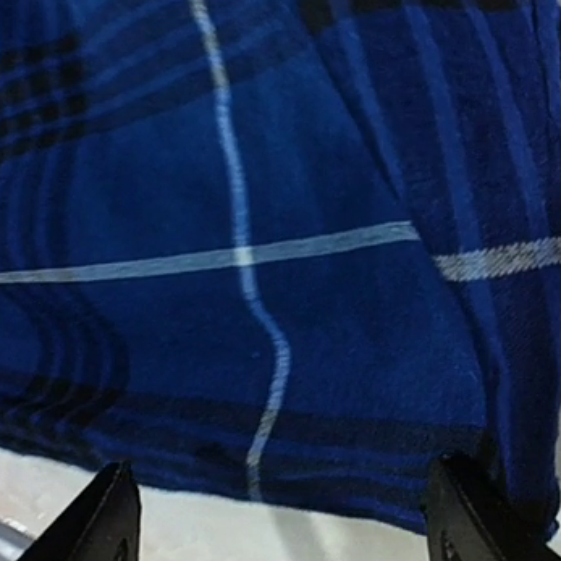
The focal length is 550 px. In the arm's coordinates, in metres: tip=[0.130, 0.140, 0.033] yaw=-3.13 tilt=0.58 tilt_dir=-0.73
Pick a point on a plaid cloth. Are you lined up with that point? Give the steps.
Plaid cloth: at (173, 139)
Where the gripper would land: (331, 435)
Offset right in the image: about -0.036 m
Offset up in the image: about 0.067 m
Image right, in the arm's axes = (cos(yaw), sin(yaw)) = (cos(-3.13), sin(-3.13)) = (-1.000, -0.012)
Image up, in the arm's axes = (-sin(yaw), cos(yaw)) = (0.012, -1.000)
Move = offset right * image right + offset up * image up = -0.036 * (-1.000, -0.012) + 0.067 * (0.012, -1.000) = (0.037, -0.067) m
New position = tip + move = (0.130, 0.140) + (0.037, -0.067) = (0.167, 0.073) m
Distance to move = sqrt(0.037^2 + (-0.067)^2) = 0.077 m
Lined up (within 0.02 m)? 0.077 >= 0.02, so no
